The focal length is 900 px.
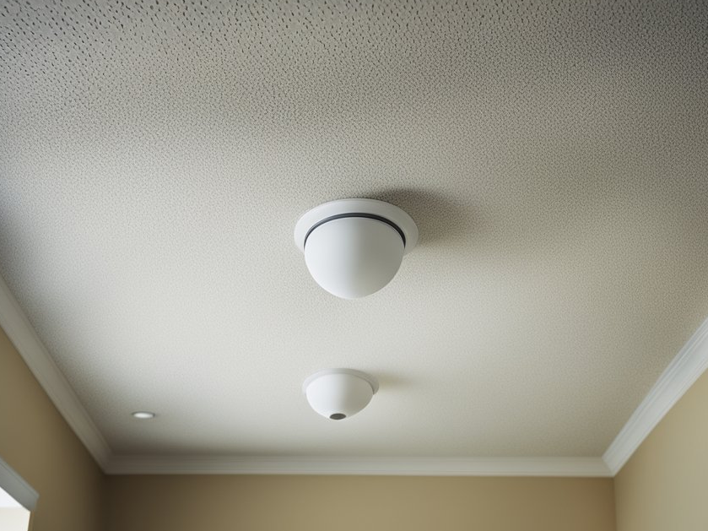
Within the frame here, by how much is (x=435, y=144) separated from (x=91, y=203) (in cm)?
94

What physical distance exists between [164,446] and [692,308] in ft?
8.47

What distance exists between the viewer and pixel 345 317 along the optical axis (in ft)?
10.0

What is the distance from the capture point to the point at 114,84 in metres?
2.02

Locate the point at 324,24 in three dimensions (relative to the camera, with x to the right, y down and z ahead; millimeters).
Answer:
(-60, -493, 1846)

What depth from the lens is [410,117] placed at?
2.11 meters

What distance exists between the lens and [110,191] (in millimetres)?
2391

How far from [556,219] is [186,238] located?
1.04 metres

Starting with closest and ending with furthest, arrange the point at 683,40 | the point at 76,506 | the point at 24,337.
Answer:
the point at 683,40, the point at 24,337, the point at 76,506

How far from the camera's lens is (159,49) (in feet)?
6.30

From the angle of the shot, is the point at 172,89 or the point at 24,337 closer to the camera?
the point at 172,89

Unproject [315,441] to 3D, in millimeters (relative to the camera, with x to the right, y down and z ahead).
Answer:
(-185, 838, 4307)

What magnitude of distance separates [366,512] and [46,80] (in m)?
3.06

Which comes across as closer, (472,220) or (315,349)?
(472,220)

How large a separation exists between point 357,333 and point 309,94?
4.26 ft

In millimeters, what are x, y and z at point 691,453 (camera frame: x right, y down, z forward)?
(1229, 685, 3291)

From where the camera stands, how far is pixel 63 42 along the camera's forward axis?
75.0 inches

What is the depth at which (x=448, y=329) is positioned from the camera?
313 cm

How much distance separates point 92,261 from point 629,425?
244 cm

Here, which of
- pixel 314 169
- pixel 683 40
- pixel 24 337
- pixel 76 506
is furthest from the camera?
pixel 76 506

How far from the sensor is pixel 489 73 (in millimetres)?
1974

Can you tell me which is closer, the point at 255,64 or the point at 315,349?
the point at 255,64

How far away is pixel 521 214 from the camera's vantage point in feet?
8.08
